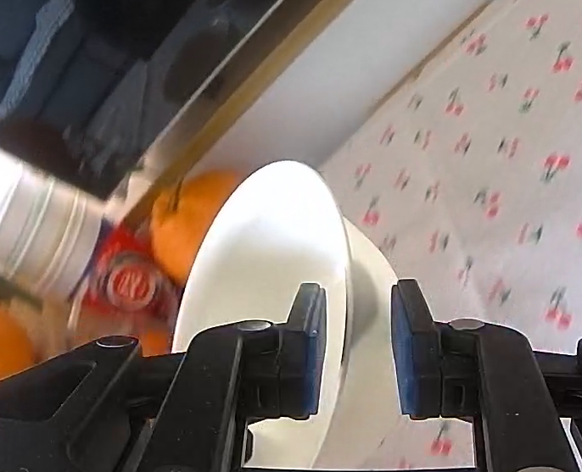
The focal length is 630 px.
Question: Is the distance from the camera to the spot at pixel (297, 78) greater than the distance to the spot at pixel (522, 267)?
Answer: yes

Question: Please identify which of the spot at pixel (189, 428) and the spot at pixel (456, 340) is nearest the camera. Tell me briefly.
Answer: The spot at pixel (189, 428) is closest.

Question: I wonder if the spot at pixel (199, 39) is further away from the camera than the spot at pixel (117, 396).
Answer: yes

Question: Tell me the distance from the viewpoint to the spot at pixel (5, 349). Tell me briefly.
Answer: Around 38.3cm.

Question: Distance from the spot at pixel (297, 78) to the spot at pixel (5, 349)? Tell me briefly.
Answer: Approximately 27.4cm.

